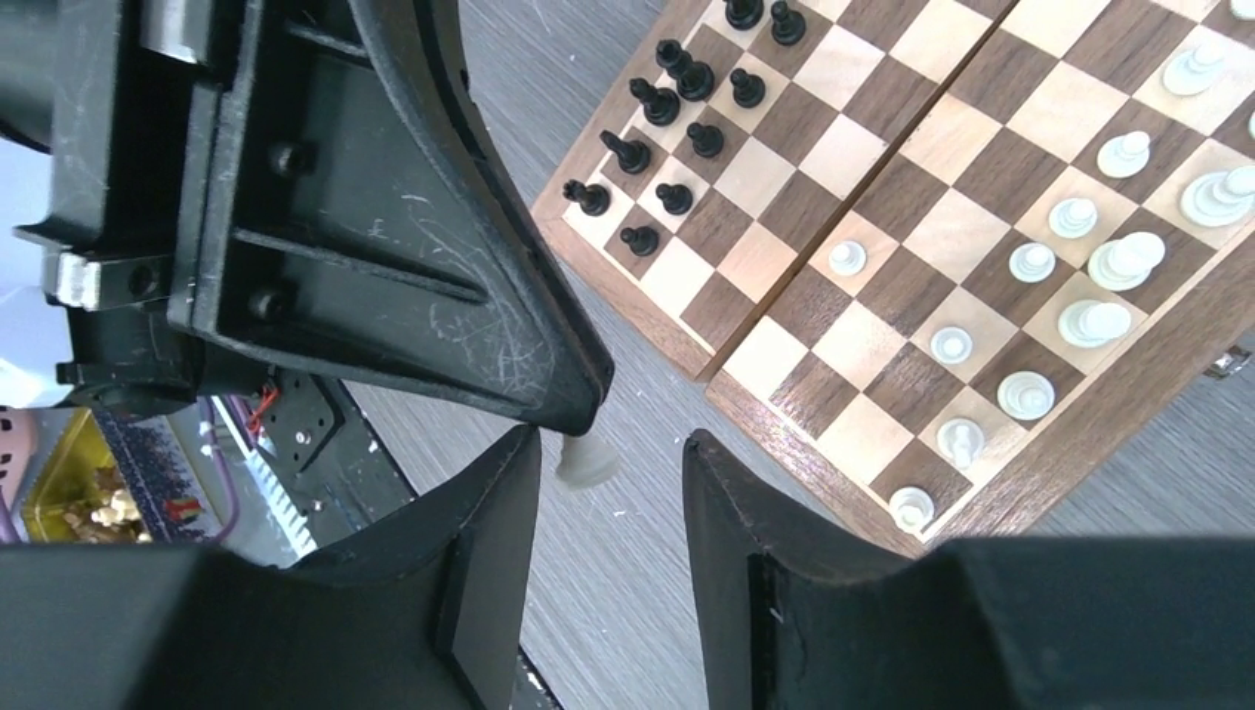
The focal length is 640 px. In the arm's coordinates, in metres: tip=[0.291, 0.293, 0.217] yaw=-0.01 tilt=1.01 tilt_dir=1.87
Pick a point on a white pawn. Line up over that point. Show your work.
White pawn: pixel (1126, 151)
Spot straight below the gripper: (606, 440)
Offset right in the picture: about 0.138 m
Offset up in the picture: about 0.100 m
Picture right, in the arm's axes = (cos(yaw), sin(yaw)) = (cos(-0.01), sin(-0.01)) = (1.000, -0.010)
Picture up, in the arm's axes = (-sin(yaw), cos(yaw)) = (0.010, 1.000)
Move = offset right * picture right + offset up * picture up = 0.138 * (1.000, -0.010) + 0.100 * (0.010, 1.000) = (0.139, 0.099) m
Target = tip + move = (0.291, 0.293) + (0.139, 0.099) = (0.430, 0.392) m
Distance to move = sqrt(0.139^2 + 0.099^2) = 0.171 m
Already lined up (within 0.02 m)? 0.171 >= 0.02, so no
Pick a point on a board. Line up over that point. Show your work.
Board: pixel (833, 385)
Spot straight below the gripper: (606, 440)
Offset right in the picture: about 0.029 m
Offset up in the picture: about 0.017 m
Picture right, in the arm's axes = (cos(yaw), sin(yaw)) = (cos(-0.01), sin(-0.01)) = (1.000, -0.010)
Picture up, in the arm's axes = (-sin(yaw), cos(yaw)) = (0.010, 1.000)
Move = offset right * picture right + offset up * picture up = 0.029 * (1.000, -0.010) + 0.017 * (0.010, 1.000) = (0.029, 0.017) m
Target = tip + move = (0.291, 0.293) + (0.029, 0.017) = (0.320, 0.310) m
Distance to move = sqrt(0.029^2 + 0.017^2) = 0.034 m
Already lined up (within 0.02 m)? 0.034 >= 0.02, so no
